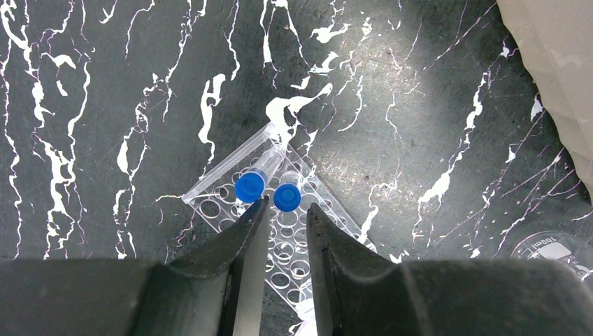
(1) Horizontally in the photo, is the path from the beige bin at pixel (548, 24) to the blue-capped vial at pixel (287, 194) to the right or to the left?
(a) left (b) right
Solution: a
(2) The blue-capped vial doesn't move. Which direction in the frame, up or down, does the beige bin at pixel (548, 24) have to travel to reach it?
(a) down (b) up
Solution: a
